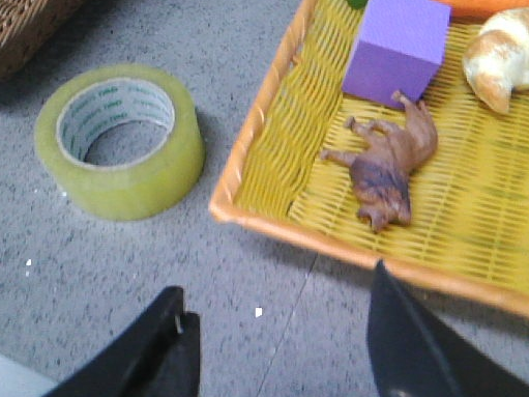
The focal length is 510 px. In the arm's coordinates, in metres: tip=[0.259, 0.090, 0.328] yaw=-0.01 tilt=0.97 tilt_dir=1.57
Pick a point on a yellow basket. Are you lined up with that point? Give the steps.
Yellow basket: pixel (504, 233)
Spot straight below the gripper: below the picture
Offset right in the picture: about 0.151 m
Offset up in the picture: about 0.128 m
Picture right, in the arm's axes = (cos(yaw), sin(yaw)) = (cos(-0.01), sin(-0.01)) = (1.000, -0.010)
Picture up, in the arm's axes = (-sin(yaw), cos(yaw)) = (0.010, 1.000)
Move = offset right * picture right + offset up * picture up = 0.151 * (1.000, -0.010) + 0.128 * (0.010, 1.000) = (0.152, 0.126) m
Goal = tip + move = (0.259, 0.090) + (0.152, 0.126) = (0.411, 0.216) m
Length of the move = sqrt(0.152^2 + 0.126^2) = 0.197 m
Lined up (within 0.02 m)? 0.197 >= 0.02, so no
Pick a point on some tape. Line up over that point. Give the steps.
Tape: pixel (109, 97)
Spot straight below the gripper: below the picture
Offset right in the picture: about -0.129 m
Offset up in the picture: about 0.234 m
Picture right, in the arm's axes = (cos(yaw), sin(yaw)) = (cos(-0.01), sin(-0.01)) = (1.000, -0.010)
Picture up, in the arm's axes = (-sin(yaw), cos(yaw)) = (0.010, 1.000)
Move = offset right * picture right + offset up * picture up = -0.129 * (1.000, -0.010) + 0.234 * (0.010, 1.000) = (-0.127, 0.235) m
Goal = tip + move = (0.259, 0.090) + (-0.127, 0.235) = (0.132, 0.325) m
Length of the move = sqrt((-0.127)^2 + 0.235^2) = 0.267 m
Lined up already (within 0.02 m)? 0.267 >= 0.02, so no
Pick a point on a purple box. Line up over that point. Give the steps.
Purple box: pixel (399, 49)
Spot straight below the gripper: below the picture
Offset right in the picture: about 0.085 m
Offset up in the picture: about 0.237 m
Picture right, in the arm's axes = (cos(yaw), sin(yaw)) = (cos(-0.01), sin(-0.01)) = (1.000, -0.010)
Picture up, in the arm's axes = (-sin(yaw), cos(yaw)) = (0.010, 1.000)
Move = offset right * picture right + offset up * picture up = 0.085 * (1.000, -0.010) + 0.237 * (0.010, 1.000) = (0.087, 0.236) m
Goal = tip + move = (0.259, 0.090) + (0.087, 0.236) = (0.346, 0.326) m
Length of the move = sqrt(0.087^2 + 0.236^2) = 0.252 m
Lined up already (within 0.02 m)? 0.252 >= 0.02, so no
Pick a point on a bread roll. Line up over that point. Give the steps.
Bread roll: pixel (523, 51)
Spot straight below the gripper: below the picture
Offset right in the picture: about 0.181 m
Offset up in the picture: about 0.255 m
Picture right, in the arm's axes = (cos(yaw), sin(yaw)) = (cos(-0.01), sin(-0.01)) = (1.000, -0.010)
Picture up, in the arm's axes = (-sin(yaw), cos(yaw)) = (0.010, 1.000)
Move = offset right * picture right + offset up * picture up = 0.181 * (1.000, -0.010) + 0.255 * (0.010, 1.000) = (0.184, 0.253) m
Goal = tip + move = (0.259, 0.090) + (0.184, 0.253) = (0.443, 0.343) m
Length of the move = sqrt(0.184^2 + 0.253^2) = 0.313 m
Lined up already (within 0.02 m)? 0.313 >= 0.02, so no
